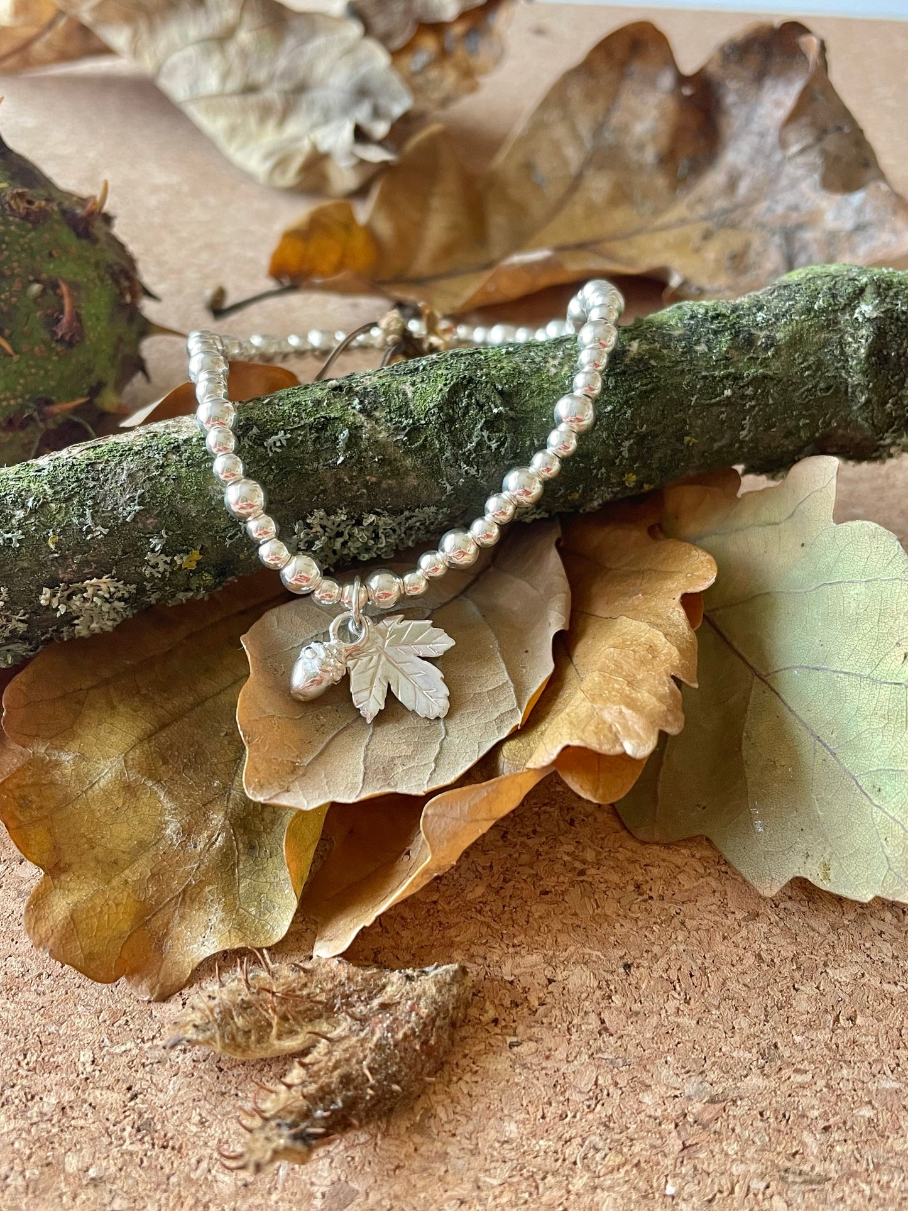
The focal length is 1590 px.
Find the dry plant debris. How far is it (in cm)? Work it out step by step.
Position in the image: (334, 1039)
Opposite edges: (169, 1044), (465, 1012)
Size in the image = √((465 - 169)² + (1044 - 1012)²) = 298 px
Physical size ≈ 3.2 cm
Depth = focal length · physical size / size in the image = 1590 · 3.2 / 298 = 17.1 cm
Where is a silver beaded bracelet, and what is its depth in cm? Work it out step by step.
Position in the image: (455, 548)
Opposite edges: (292, 694), (608, 283)
Size in the image = √((608 - 292)² + (694 - 283)²) = 518 px
Physical size ≈ 6.3 cm
Depth = focal length · physical size / size in the image = 1590 · 6.3 / 518 = 19.3 cm
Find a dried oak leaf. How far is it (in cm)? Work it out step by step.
Position in the image: (558, 728)
Opposite edges: (315, 949), (704, 553)
Size in the image = √((704 - 315)² + (949 - 553)²) = 555 px
Physical size ≈ 6.3 cm
Depth = focal length · physical size / size in the image = 1590 · 6.3 / 555 = 18.0 cm
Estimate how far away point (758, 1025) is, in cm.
17.6
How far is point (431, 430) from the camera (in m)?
0.195
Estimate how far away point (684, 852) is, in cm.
19.2
